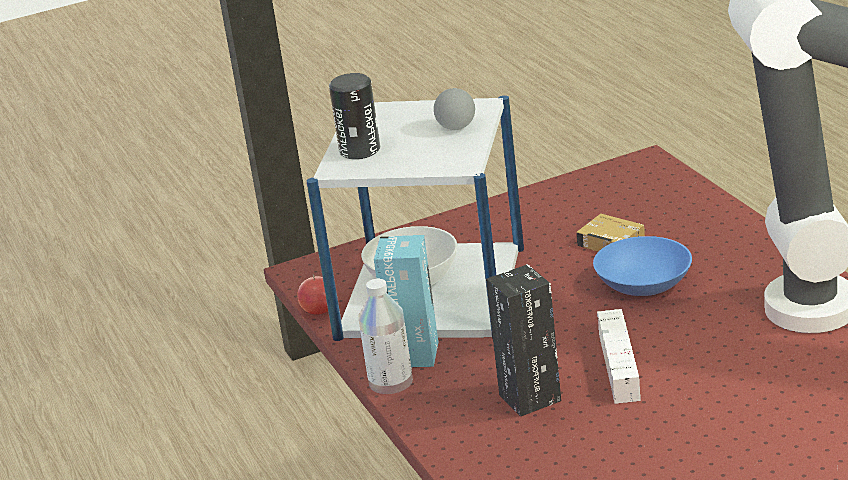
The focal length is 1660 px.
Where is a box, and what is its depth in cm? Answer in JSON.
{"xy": [607, 232], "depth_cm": 284.4}
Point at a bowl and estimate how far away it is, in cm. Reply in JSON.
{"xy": [642, 265], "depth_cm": 277.4}
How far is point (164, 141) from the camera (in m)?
5.563
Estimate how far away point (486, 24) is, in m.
6.148
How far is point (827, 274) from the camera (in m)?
2.510
